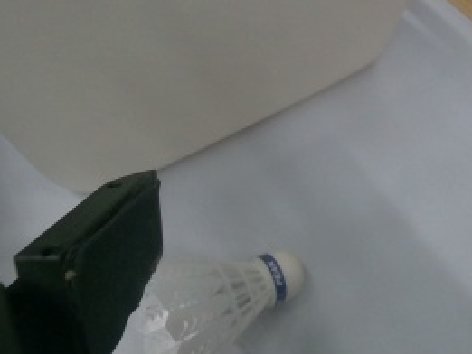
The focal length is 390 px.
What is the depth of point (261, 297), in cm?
18.2
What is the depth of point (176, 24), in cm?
14.2
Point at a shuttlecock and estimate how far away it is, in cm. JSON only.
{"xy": [221, 307], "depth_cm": 16.1}
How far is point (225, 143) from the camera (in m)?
0.249
